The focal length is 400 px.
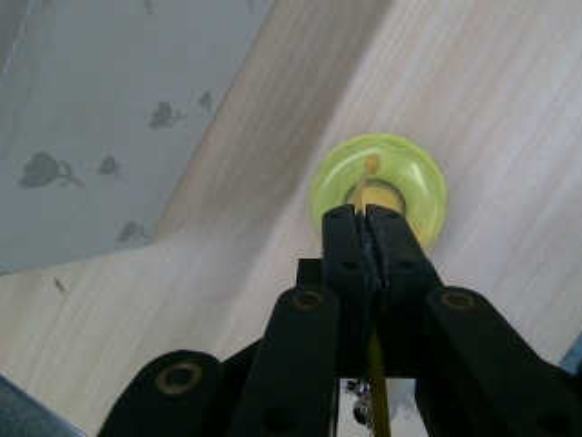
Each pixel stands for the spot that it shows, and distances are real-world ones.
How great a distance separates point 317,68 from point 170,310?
0.767 ft

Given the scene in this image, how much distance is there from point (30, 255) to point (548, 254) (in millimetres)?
330

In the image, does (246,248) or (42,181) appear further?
(246,248)

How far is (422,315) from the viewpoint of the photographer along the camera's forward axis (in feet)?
0.24

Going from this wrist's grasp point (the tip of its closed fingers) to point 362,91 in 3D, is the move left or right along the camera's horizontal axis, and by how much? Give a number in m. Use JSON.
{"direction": "right", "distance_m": 0.035}

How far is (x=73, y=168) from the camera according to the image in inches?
8.42

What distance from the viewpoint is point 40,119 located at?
0.591 ft

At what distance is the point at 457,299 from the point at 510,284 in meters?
0.24

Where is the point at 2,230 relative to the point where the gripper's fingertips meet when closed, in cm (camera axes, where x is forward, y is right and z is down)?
(8.5, -15.5, -0.2)

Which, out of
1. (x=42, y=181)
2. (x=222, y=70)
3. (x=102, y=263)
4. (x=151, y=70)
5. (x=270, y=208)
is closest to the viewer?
(x=42, y=181)

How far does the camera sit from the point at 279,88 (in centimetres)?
30.7

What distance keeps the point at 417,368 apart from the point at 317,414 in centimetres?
4.1

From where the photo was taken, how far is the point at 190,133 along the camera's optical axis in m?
0.30

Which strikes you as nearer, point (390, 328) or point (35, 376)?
point (390, 328)

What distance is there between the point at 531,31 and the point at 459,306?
278 millimetres

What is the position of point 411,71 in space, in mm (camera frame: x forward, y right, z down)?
(282, 89, -107)

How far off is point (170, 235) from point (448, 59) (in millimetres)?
259

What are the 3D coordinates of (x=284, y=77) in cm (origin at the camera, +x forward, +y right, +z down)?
(30.5, -0.4, -10.8)

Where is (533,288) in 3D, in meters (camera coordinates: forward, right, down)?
(0.274, 0.178, 0.052)

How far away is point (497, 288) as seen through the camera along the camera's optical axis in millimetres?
280

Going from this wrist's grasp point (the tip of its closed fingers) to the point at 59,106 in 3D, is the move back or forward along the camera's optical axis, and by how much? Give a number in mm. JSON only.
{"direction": "forward", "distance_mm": 72}

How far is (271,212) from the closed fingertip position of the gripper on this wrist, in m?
0.21

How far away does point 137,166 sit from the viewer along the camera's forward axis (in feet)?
0.86

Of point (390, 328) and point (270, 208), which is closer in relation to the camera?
point (390, 328)

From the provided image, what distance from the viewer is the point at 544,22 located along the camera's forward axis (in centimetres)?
25.8

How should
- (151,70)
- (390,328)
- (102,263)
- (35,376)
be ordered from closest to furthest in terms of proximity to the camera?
(390,328)
(151,70)
(102,263)
(35,376)

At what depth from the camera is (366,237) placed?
0.12 metres
